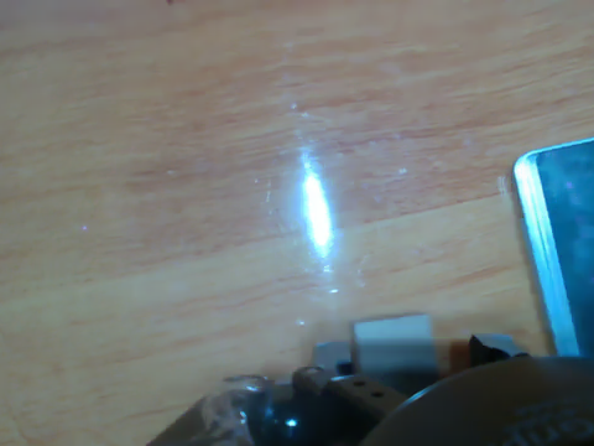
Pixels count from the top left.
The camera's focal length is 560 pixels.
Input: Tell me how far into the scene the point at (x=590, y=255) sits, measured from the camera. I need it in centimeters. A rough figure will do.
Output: About 29 centimetres.
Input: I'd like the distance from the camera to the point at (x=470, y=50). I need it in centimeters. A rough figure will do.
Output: About 31 centimetres.
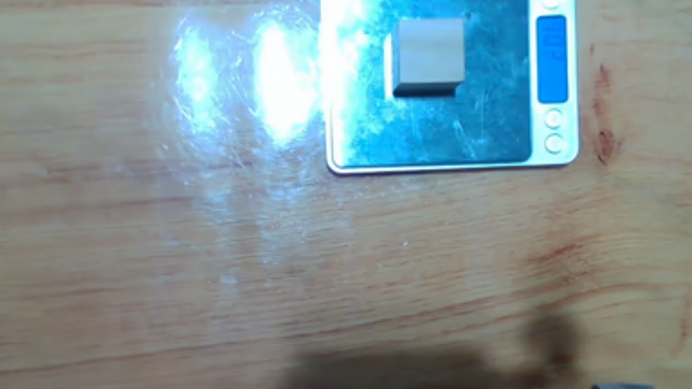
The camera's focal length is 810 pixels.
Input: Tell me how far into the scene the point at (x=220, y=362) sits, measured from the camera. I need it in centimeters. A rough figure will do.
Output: About 42 centimetres.
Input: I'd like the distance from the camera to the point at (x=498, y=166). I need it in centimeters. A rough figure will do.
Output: About 42 centimetres.
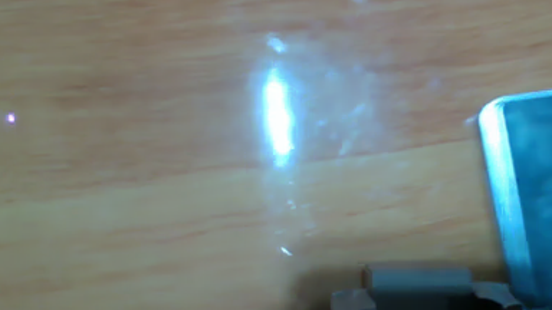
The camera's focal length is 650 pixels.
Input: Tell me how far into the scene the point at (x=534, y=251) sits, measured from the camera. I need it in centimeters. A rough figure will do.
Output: About 25 centimetres.
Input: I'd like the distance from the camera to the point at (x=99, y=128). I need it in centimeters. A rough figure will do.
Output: About 27 centimetres.
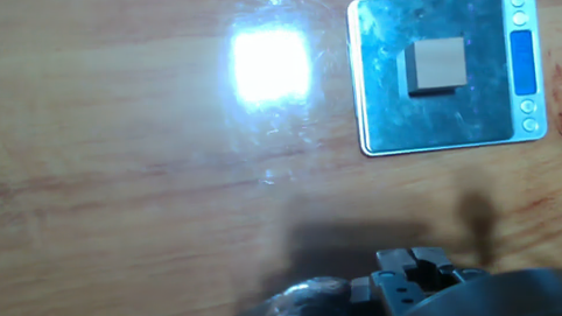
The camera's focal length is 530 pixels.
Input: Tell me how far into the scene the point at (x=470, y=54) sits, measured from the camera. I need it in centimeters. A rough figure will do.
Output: About 34 centimetres.
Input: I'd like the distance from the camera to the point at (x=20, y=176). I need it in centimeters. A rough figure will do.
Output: About 37 centimetres.
